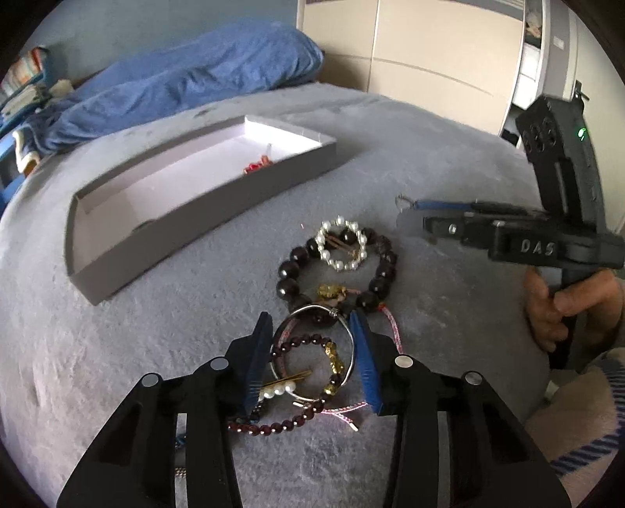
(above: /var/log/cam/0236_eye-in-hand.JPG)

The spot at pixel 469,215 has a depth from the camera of 11.9 centimeters.
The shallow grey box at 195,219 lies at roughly 17.0 centimeters from the camera.
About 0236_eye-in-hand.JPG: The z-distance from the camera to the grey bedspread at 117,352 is 11.0 centimeters.
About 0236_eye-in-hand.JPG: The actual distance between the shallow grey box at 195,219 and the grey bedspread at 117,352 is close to 11.6 centimeters.
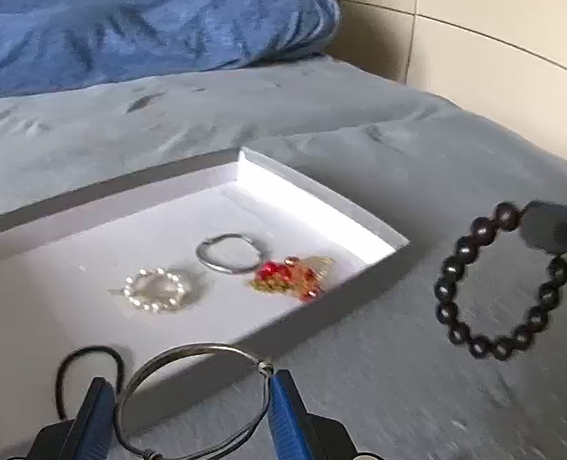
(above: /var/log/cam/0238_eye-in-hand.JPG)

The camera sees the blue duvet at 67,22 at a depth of 78.2 centimeters.
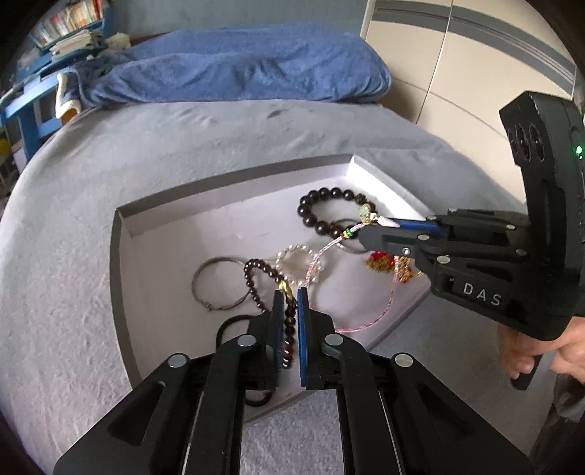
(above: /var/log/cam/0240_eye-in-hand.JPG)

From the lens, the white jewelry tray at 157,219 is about 18.6 centimeters away.
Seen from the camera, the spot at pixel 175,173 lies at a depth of 26.4 centimeters.
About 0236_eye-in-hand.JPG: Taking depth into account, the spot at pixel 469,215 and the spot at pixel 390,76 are 152.3 centimeters apart.
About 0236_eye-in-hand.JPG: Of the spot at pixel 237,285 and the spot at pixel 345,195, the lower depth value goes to the spot at pixel 237,285.
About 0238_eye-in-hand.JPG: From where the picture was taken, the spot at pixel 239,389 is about 21.5 centimeters away.
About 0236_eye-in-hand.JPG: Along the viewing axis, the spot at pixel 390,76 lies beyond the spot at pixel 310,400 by 100.2 centimeters.
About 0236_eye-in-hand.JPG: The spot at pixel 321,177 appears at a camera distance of 26.1 centimeters.
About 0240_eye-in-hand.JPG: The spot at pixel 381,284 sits 18.6 centimeters from the camera.
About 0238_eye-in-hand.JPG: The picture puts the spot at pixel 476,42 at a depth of 128.0 centimeters.
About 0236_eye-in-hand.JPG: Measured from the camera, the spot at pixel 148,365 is 10.9 centimeters away.
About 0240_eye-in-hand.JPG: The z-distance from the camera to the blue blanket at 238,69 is 61.8 centimeters.
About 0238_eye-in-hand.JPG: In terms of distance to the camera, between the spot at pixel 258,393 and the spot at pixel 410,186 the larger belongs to the spot at pixel 410,186.
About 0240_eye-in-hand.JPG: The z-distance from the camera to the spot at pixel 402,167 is 38.8 centimeters.
